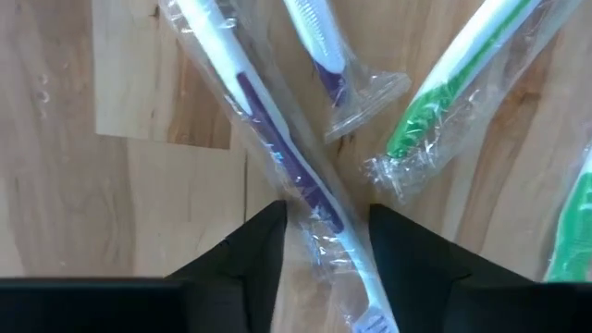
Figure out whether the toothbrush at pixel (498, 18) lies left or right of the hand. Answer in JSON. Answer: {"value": "right"}
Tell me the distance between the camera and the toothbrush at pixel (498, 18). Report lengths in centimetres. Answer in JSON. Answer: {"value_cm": 8.1}
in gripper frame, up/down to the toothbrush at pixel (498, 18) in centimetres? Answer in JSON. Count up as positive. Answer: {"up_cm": 6.6}
